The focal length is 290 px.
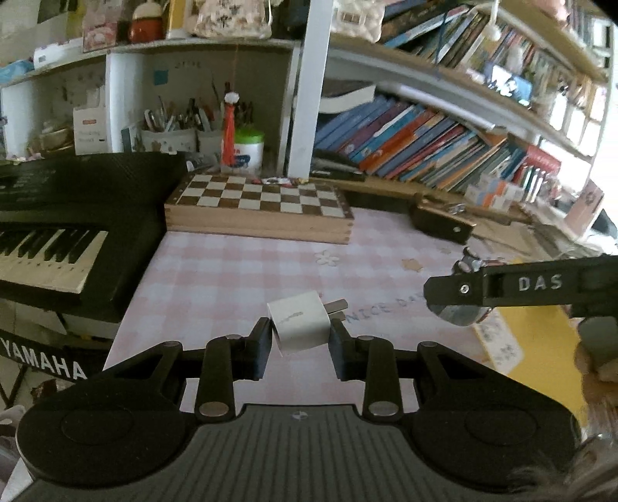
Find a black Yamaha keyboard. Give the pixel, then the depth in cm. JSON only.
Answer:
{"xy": [66, 231], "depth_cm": 34.1}

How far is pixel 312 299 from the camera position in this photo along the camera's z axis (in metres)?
0.145

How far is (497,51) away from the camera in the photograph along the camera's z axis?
432 millimetres

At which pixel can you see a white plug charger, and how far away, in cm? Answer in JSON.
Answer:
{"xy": [299, 322], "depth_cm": 13.4}

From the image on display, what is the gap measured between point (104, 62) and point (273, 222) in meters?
0.731

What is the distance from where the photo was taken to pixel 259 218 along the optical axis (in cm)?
41.1

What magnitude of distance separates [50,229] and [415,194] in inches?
26.73

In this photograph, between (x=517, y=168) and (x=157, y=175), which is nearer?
(x=157, y=175)

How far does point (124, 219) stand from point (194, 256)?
123mm

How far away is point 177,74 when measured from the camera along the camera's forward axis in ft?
2.012

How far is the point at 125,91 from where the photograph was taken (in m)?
0.497

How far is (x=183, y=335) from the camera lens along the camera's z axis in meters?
0.270

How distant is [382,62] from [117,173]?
56.6 cm

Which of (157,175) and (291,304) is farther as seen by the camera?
(157,175)

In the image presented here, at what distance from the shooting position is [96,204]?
0.377 metres

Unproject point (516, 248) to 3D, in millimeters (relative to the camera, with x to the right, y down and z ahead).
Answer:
(513, -20, 538)

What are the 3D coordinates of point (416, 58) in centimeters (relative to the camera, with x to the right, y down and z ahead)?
(22.2, -37.2, 41.6)

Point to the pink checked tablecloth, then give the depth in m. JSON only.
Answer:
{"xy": [239, 278], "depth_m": 0.352}

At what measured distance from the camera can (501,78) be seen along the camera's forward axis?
0.437 meters

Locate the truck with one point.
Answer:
(464, 314)

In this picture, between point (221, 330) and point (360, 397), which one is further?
point (221, 330)
